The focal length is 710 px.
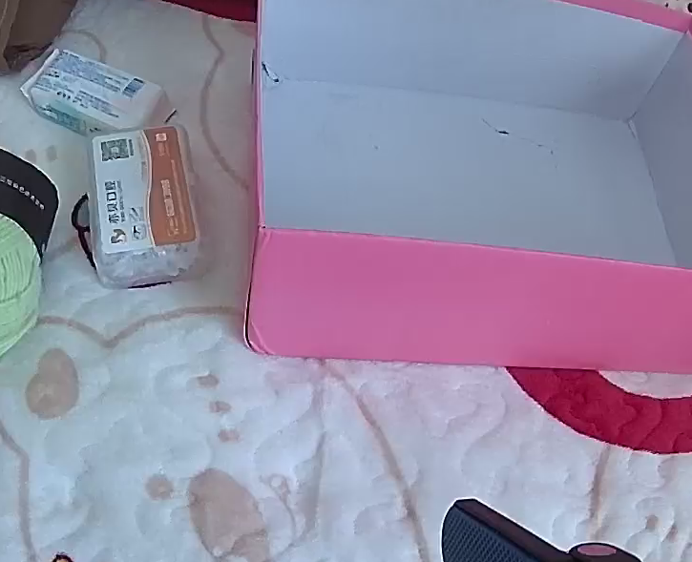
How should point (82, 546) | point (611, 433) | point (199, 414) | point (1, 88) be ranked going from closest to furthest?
point (82, 546) → point (199, 414) → point (611, 433) → point (1, 88)

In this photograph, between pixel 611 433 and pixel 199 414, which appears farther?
pixel 611 433

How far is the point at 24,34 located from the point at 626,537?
477 millimetres

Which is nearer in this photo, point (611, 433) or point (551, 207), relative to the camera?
point (611, 433)

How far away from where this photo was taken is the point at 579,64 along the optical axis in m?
0.448

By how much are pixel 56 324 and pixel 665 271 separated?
0.967ft

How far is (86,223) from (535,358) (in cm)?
25.6

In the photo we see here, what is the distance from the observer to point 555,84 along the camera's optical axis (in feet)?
1.533

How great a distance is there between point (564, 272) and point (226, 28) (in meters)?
0.297

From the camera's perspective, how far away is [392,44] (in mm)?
434

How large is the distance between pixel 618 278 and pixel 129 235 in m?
0.235

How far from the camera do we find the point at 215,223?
391 millimetres

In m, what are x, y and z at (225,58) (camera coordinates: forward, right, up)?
(0.453, -0.075, 0.149)

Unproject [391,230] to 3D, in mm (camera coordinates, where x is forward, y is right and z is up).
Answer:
(408, 27, 29)

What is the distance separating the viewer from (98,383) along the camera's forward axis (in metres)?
0.329

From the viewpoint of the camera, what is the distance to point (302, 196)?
16.14 inches

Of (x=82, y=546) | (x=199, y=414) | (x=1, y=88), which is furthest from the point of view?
(x=1, y=88)

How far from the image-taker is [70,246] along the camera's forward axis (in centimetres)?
37.0

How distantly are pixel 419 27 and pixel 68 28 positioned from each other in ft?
0.798

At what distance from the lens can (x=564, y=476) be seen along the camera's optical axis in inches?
13.79

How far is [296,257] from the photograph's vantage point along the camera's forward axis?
27.6 centimetres

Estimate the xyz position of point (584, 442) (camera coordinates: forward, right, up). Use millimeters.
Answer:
(363, 131, -83)

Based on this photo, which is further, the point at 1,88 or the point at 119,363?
the point at 1,88
